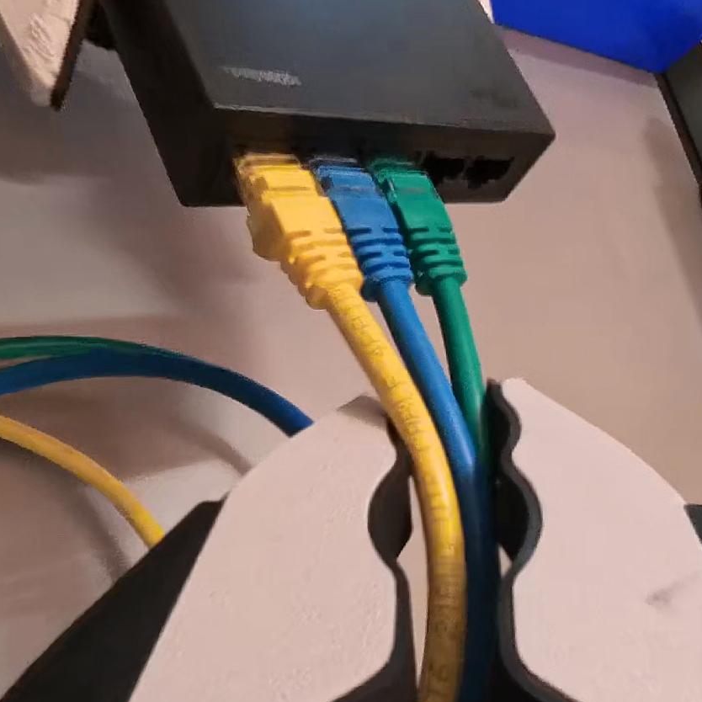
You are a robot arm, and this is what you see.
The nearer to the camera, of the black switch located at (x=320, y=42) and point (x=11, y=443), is the black switch located at (x=320, y=42).
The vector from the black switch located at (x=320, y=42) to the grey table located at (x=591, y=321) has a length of 0.284m.
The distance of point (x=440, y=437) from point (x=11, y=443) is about 0.157m.
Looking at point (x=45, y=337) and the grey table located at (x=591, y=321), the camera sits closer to point (x=45, y=337).
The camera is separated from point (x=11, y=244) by 0.248m.
